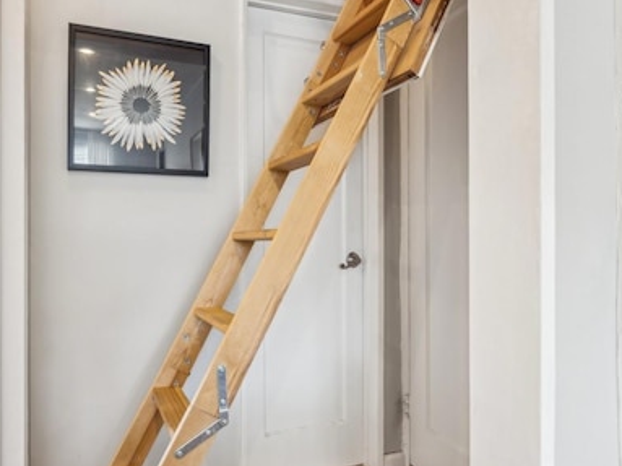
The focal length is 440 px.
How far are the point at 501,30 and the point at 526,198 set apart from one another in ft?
1.16

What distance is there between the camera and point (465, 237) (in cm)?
189

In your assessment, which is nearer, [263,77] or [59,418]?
[59,418]

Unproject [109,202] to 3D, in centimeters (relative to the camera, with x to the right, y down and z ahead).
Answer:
(-74, -11, 153)

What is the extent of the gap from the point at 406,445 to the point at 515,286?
4.83ft

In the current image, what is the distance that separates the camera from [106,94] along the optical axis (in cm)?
150

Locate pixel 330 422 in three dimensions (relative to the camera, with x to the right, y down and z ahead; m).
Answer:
(0.07, 0.85, 2.02)

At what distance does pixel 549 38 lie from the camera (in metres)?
0.89

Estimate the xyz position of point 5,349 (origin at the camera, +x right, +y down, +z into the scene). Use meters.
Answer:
(-0.95, 0.36, 1.25)

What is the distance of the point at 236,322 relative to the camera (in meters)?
0.98

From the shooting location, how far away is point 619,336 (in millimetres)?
925

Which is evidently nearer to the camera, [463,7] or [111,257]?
[111,257]

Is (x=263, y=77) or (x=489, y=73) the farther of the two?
(x=263, y=77)

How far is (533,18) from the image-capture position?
2.93ft

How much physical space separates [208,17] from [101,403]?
1521 millimetres

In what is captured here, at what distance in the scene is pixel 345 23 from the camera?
4.54 feet

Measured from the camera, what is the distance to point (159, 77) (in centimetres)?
158

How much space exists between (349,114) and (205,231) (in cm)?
84

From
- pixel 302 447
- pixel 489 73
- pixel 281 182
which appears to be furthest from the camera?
pixel 302 447

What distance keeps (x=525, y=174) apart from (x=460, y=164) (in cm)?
103

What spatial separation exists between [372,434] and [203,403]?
4.37ft

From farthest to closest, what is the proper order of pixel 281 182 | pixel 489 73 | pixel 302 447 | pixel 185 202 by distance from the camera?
pixel 302 447
pixel 185 202
pixel 281 182
pixel 489 73

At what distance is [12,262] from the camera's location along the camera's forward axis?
4.10 ft
